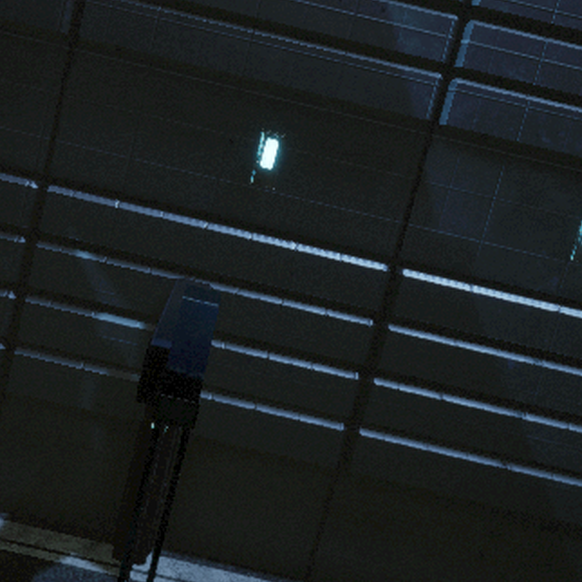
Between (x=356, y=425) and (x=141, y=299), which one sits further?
(x=356, y=425)

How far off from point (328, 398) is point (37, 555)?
5.46 m

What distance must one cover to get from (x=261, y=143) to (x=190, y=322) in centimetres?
492

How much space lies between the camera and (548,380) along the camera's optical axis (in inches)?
415

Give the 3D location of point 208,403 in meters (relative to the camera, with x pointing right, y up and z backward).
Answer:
(-1.46, -1.86, -9.96)

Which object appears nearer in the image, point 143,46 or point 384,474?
point 143,46

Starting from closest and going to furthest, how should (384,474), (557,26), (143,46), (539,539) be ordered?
(143,46) → (557,26) → (384,474) → (539,539)

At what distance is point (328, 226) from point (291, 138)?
159 centimetres

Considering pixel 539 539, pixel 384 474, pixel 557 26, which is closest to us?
pixel 557 26

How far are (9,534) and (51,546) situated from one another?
751 mm

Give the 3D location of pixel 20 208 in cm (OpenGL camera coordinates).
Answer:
(-445, 136, -888)

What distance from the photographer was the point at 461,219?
9.99 m

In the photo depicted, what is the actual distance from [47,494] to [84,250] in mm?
4454

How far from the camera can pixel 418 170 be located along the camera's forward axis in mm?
9944

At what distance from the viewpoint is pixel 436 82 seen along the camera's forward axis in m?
9.24

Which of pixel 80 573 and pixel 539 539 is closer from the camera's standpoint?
pixel 80 573

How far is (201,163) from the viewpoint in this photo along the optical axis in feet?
30.5

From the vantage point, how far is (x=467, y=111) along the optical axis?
940cm

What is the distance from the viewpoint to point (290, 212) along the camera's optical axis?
963 cm

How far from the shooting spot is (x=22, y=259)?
9131 mm

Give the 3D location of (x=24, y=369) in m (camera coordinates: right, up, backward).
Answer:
(-4.55, -1.30, -9.46)

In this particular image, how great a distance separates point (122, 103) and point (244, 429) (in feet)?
19.2

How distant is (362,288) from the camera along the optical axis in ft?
32.3
